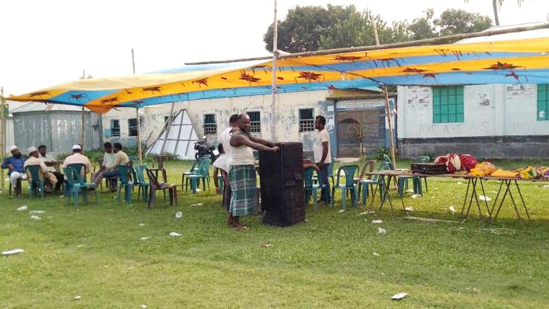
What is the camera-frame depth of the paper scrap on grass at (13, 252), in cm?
588.7
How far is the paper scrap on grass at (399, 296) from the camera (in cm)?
405.9
